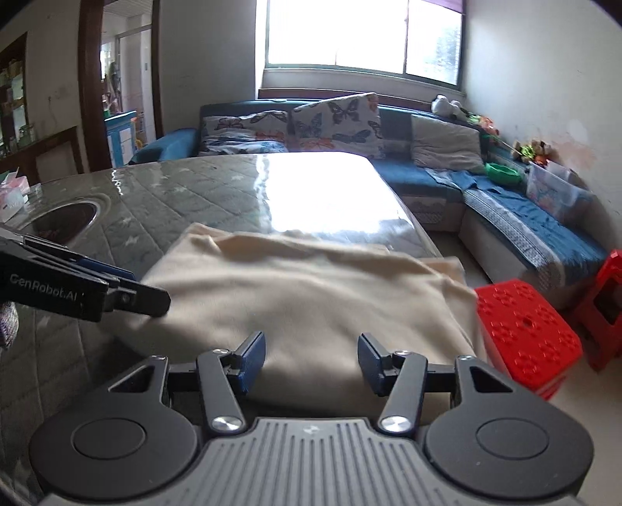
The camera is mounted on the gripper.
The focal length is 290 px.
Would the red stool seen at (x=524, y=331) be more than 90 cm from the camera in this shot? no
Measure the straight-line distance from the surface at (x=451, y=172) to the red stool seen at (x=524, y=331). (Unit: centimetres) 157.2
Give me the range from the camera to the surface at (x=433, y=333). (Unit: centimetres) 17.2
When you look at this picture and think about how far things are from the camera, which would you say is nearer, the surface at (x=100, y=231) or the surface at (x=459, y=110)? surface at (x=100, y=231)
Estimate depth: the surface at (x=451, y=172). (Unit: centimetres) 171.5
